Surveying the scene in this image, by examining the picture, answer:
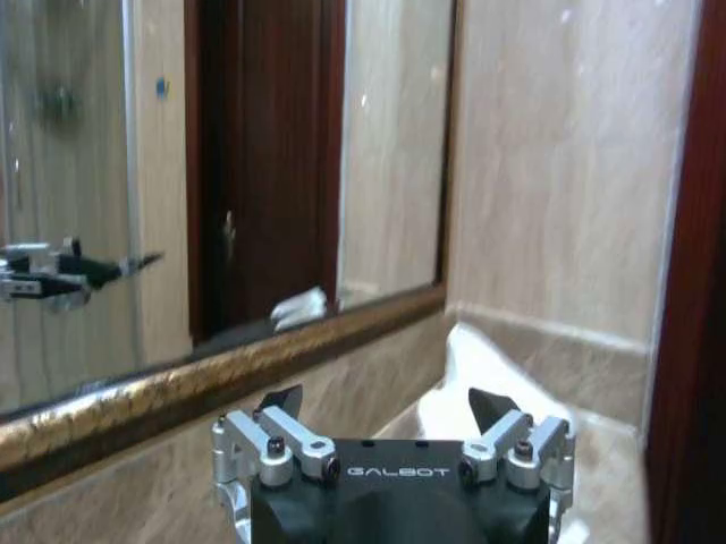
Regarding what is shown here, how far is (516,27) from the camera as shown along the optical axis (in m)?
0.761

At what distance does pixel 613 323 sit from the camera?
2.272 ft

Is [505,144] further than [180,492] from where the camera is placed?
Yes

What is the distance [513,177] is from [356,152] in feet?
1.256

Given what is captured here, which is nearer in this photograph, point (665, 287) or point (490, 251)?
point (665, 287)

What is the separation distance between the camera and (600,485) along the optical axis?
538 mm

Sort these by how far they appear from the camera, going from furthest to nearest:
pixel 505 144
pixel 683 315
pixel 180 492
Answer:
pixel 505 144
pixel 683 315
pixel 180 492

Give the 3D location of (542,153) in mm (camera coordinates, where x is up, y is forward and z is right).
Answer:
(190, 746, 340)

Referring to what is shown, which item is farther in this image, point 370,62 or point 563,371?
point 370,62

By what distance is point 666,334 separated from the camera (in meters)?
0.641

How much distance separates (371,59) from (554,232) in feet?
1.720

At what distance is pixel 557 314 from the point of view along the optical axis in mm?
742

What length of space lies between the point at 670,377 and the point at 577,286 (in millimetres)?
182

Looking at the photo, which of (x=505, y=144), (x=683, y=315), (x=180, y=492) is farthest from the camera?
(x=505, y=144)

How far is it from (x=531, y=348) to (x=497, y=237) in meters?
0.187

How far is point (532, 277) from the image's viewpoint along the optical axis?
765 mm

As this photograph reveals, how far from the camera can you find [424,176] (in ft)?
2.695

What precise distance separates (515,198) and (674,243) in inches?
10.62

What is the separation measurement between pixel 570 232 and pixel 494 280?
16.2cm

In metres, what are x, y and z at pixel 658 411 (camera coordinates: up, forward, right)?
(-0.173, 0.651, 0.497)

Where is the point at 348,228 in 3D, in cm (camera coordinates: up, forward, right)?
(10.0, 96.6, -6.3)

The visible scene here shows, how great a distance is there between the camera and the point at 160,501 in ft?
0.925

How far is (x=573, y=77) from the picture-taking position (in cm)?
71.1
